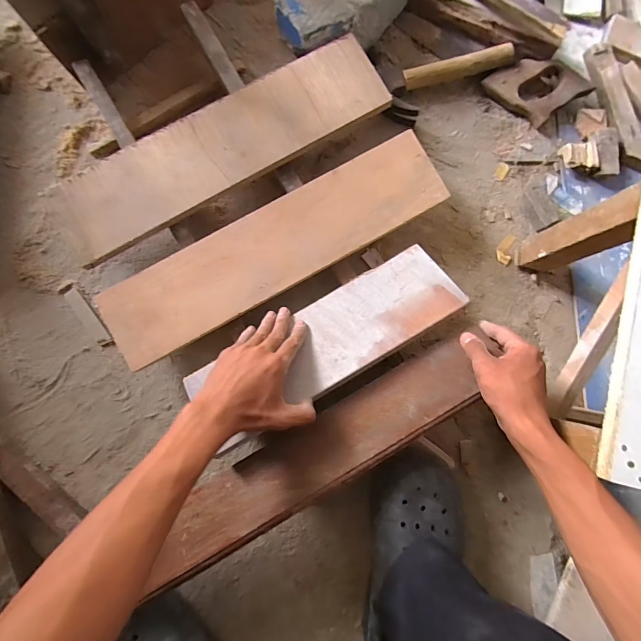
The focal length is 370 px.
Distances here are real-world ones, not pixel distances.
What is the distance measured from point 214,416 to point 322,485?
0.516ft

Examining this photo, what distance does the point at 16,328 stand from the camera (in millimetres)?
520

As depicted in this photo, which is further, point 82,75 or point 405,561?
point 82,75

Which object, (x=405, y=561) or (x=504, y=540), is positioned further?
(x=504, y=540)

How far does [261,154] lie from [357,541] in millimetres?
552

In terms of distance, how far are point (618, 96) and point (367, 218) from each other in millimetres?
443

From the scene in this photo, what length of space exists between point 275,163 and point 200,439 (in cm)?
36.8

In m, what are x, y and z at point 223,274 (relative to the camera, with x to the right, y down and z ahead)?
(-0.128, -0.060, 0.484)

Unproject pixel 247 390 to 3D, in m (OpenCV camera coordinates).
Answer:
(-0.076, 0.073, 0.381)

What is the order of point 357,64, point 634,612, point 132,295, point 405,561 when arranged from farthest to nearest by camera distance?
point 357,64, point 132,295, point 405,561, point 634,612

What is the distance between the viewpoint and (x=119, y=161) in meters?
0.488

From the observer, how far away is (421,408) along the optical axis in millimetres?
435

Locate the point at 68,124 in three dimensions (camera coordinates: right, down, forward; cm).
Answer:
(-38.3, -29.8, 55.6)

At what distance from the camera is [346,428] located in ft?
1.442

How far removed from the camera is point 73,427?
0.504 metres

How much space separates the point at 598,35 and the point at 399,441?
728 mm

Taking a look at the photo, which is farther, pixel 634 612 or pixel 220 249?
pixel 220 249

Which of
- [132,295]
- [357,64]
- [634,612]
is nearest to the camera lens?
[634,612]

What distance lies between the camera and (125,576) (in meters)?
0.261

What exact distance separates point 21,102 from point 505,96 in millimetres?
750

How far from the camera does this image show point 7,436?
1.599 feet

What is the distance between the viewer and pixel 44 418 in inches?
19.63

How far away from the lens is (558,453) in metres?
0.335
